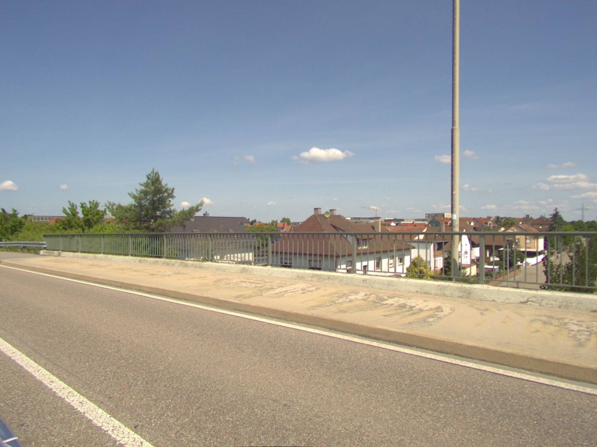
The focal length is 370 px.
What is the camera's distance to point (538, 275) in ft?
20.0

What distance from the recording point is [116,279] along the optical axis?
9613 mm

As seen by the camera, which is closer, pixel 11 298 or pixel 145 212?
pixel 11 298

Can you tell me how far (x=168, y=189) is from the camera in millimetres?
20545

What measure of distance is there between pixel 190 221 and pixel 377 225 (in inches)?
1149

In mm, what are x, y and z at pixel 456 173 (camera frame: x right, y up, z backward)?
(2945, 912, -7146)

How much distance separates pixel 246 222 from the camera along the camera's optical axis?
58016 mm

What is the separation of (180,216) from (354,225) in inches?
1023

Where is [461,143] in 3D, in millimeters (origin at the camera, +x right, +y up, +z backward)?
(3074, 1474, -7238)

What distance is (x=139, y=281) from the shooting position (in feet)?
30.7

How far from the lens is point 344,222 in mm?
42948

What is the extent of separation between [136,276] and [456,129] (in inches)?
339

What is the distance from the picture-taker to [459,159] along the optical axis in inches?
280

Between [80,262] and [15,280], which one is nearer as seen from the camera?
[15,280]

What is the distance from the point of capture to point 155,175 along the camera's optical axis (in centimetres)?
1916

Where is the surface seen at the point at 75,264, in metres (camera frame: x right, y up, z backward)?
(-8.89, -1.60, -14.32)

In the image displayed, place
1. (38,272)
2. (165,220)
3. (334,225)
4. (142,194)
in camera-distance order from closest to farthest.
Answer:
(38,272), (142,194), (165,220), (334,225)

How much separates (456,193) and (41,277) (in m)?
12.3

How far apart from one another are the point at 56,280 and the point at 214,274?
488 centimetres

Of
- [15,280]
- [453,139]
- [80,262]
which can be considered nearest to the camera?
[453,139]

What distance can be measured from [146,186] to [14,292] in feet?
38.2

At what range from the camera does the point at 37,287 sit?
9479 mm

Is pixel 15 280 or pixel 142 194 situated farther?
pixel 142 194
